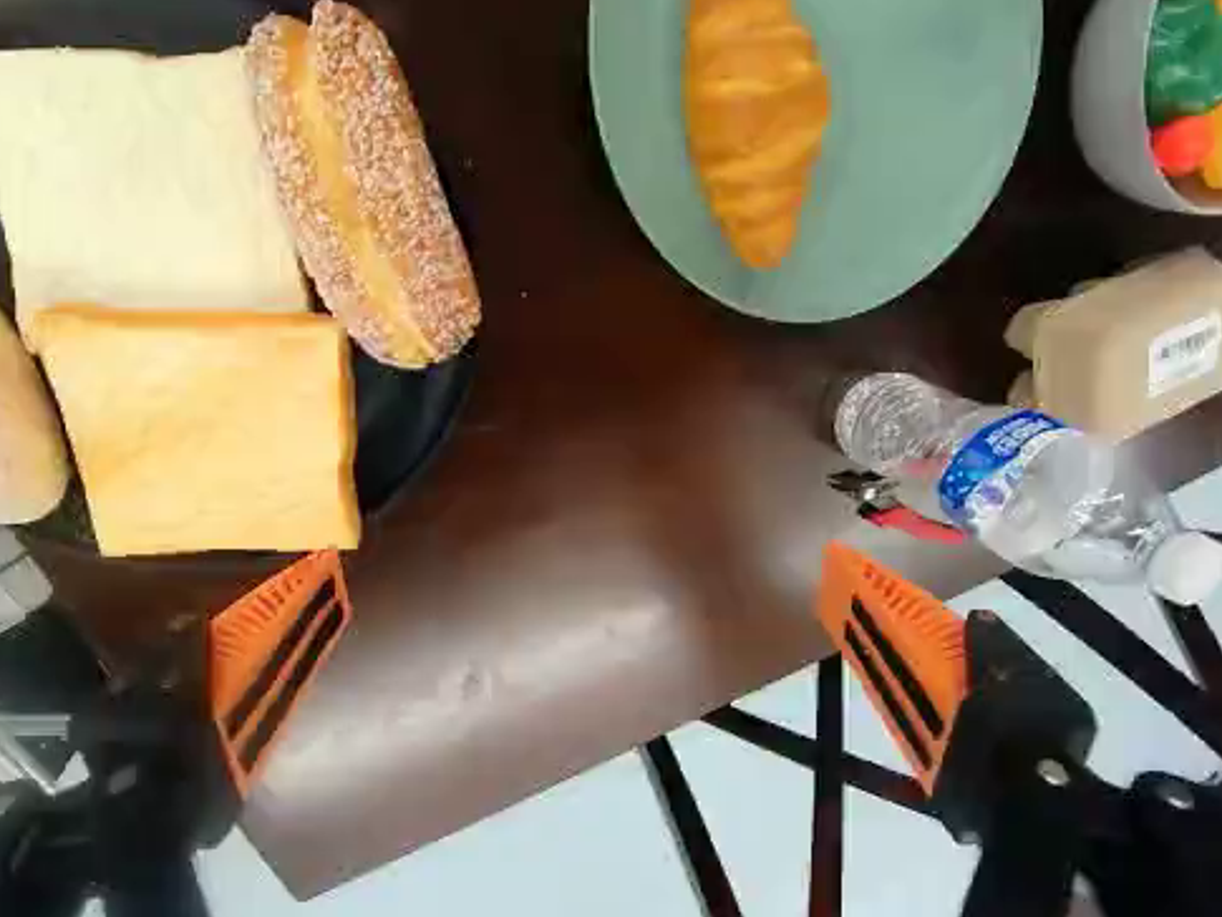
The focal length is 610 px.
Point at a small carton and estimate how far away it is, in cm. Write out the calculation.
Location: (1140, 343)
Opposite edges: (1107, 277), (1159, 422)
Span in pixels = sqrt((1159 - 1107)^2 + (422 - 277)^2) = 154 px
True span: about 9.3 cm
Distance = focal length * true span / span in pixels = 610 * 9.3 / 154 = 36.8 cm
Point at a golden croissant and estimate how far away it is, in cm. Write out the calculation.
Location: (759, 102)
Opposite edges: (684, 104), (827, 104)
Span in pixels = 827 - 684 = 143 px
True span: about 6.5 cm
Distance = focal length * true span / span in pixels = 610 * 6.5 / 143 = 27.7 cm
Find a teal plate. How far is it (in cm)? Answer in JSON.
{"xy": [938, 192], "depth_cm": 33.8}
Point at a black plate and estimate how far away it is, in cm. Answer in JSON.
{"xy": [427, 421], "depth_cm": 30.1}
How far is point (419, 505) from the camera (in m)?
0.326
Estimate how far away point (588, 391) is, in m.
0.333
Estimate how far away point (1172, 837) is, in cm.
9.3
